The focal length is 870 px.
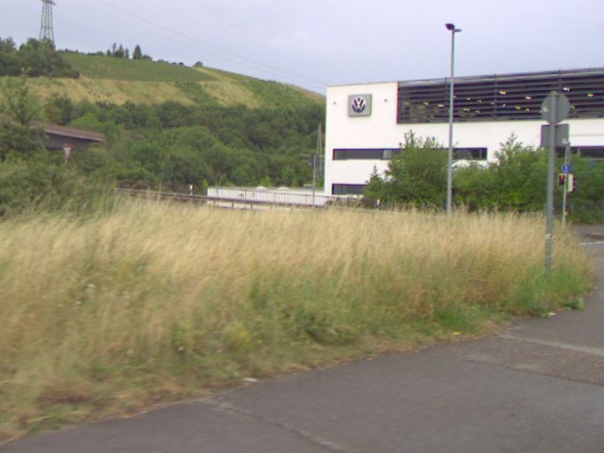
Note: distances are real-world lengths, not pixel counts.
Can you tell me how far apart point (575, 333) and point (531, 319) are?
867 millimetres

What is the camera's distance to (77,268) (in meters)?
9.03

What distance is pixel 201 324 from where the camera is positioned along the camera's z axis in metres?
6.94

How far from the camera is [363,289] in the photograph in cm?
868

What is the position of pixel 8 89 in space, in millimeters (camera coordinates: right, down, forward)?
(-11494, -5221, 32865)

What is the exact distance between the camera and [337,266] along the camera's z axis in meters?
9.92

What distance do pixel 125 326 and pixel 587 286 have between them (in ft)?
29.6

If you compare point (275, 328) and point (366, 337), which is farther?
point (366, 337)

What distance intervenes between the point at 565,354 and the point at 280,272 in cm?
246

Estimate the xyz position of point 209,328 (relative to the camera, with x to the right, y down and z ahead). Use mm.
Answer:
(-743, 786, 7042)

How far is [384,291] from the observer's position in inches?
346

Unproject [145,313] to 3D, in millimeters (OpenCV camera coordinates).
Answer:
(-1197, 653, 6679)

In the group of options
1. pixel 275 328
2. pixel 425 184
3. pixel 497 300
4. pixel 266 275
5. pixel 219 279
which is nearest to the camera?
pixel 275 328

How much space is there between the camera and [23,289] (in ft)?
23.0

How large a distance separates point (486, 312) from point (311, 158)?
935 inches

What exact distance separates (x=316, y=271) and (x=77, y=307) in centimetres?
298

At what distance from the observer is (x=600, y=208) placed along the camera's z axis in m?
56.2

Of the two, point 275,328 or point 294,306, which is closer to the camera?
point 275,328

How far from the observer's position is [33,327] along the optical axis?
648cm

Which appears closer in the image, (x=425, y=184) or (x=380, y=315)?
(x=380, y=315)

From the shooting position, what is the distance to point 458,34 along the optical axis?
39232mm

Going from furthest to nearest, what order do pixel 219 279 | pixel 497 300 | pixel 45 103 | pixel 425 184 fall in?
pixel 425 184 > pixel 45 103 > pixel 497 300 > pixel 219 279

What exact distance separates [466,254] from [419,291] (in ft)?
8.87
